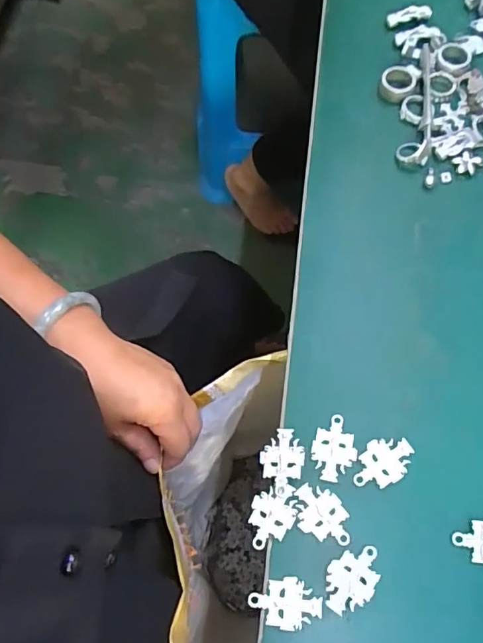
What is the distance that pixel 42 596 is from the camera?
17.8 centimetres

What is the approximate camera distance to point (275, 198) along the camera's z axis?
1069 mm

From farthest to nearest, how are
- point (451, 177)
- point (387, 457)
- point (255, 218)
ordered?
1. point (255, 218)
2. point (451, 177)
3. point (387, 457)

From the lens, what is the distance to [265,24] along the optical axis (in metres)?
0.851

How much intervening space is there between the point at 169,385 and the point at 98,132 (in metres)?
1.188

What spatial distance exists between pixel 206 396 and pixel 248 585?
44.2 cm

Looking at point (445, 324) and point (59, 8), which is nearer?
point (445, 324)

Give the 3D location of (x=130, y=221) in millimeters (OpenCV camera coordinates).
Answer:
(-275, -243, 1270)

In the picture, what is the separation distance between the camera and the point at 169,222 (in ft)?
4.223

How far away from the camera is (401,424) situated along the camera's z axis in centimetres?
28.8

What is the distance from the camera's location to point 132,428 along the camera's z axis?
363mm

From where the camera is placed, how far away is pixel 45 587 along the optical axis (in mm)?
181

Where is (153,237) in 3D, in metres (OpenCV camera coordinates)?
(-0.223, -0.207, 1.287)

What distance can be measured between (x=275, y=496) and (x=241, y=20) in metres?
0.845

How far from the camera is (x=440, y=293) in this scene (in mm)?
328

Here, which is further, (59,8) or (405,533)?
(59,8)

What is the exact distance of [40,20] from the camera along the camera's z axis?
5.038ft

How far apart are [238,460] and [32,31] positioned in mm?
1396

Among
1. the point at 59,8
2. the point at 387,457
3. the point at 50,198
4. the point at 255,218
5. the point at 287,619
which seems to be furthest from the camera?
the point at 59,8

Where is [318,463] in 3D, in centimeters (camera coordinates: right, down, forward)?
(4.5, 8.3, 27.7)

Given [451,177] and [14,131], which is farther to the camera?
[14,131]

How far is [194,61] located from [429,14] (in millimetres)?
1206

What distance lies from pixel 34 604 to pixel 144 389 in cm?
18.6
